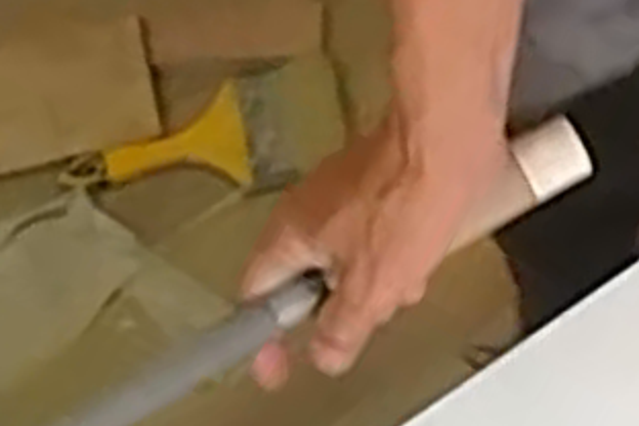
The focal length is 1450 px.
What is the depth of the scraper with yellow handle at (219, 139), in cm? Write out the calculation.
Opposite edges: (68, 186), (320, 52)
Actual span: about 22.8 cm
Span in the image = sqrt((320 - 68)^2 + (186 - 52)^2) = 285 px
Depth = focal length * actual span / span in the image = 1450 * 22.8 / 285 = 116.0 cm
